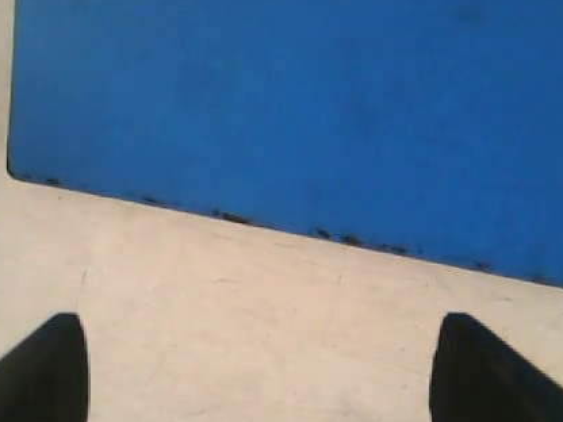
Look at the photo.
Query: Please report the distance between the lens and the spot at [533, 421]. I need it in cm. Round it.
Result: 8cm
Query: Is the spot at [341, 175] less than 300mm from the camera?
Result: yes
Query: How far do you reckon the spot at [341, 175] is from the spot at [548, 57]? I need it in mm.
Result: 60mm
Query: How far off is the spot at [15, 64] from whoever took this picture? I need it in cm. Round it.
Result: 23cm
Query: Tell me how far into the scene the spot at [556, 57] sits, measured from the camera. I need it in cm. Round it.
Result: 16cm
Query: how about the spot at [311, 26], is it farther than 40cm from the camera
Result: no
